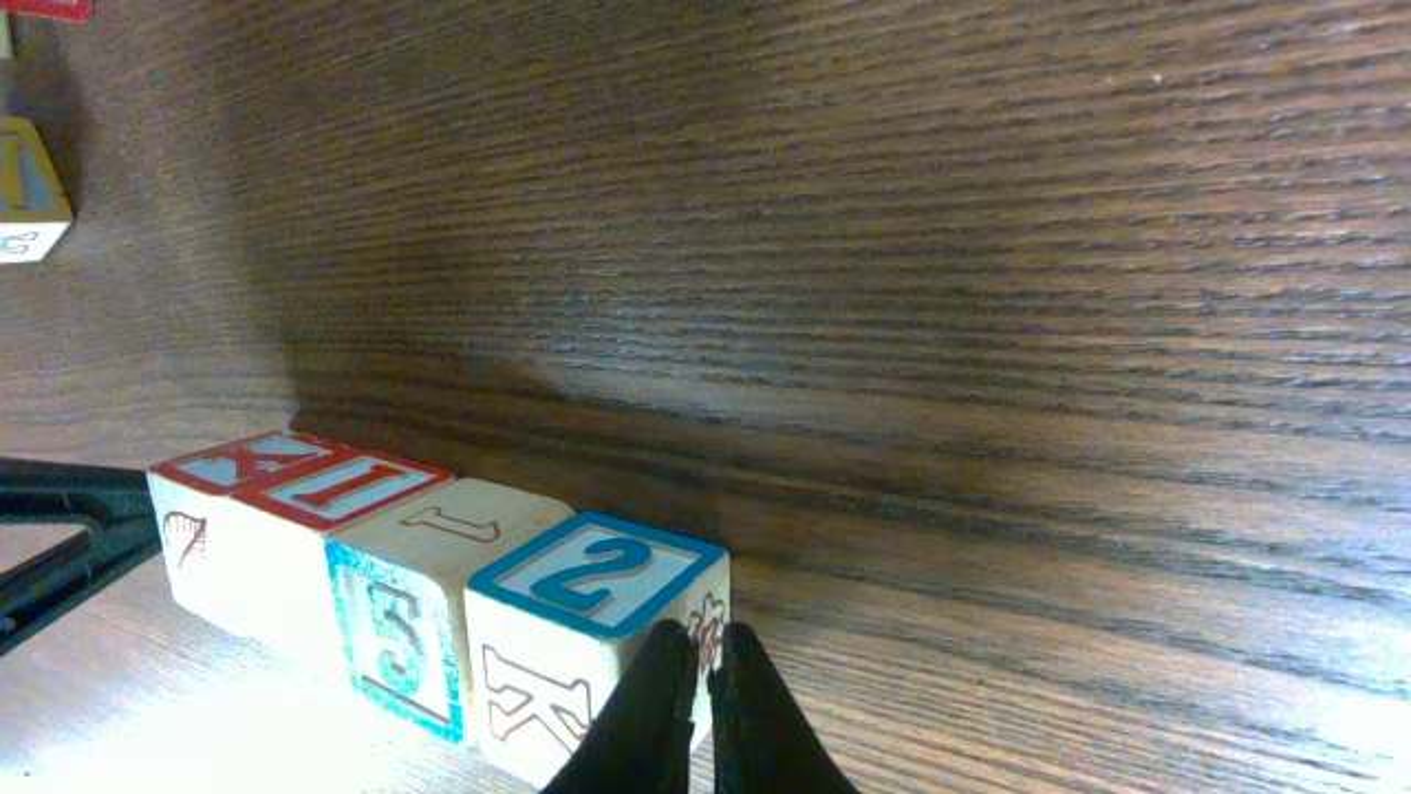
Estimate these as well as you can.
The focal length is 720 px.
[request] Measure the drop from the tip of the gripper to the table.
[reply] I'd estimate 0.8 inches.
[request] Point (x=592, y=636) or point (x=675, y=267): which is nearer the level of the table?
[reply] Point (x=675, y=267) is lower.
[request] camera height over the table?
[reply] It's 3.6 inches up.
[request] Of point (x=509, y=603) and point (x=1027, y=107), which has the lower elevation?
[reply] It's point (x=1027, y=107).
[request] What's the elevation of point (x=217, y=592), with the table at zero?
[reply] It's 1.3 inches up.
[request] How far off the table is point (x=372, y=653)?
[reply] Its height is 1.3 inches.
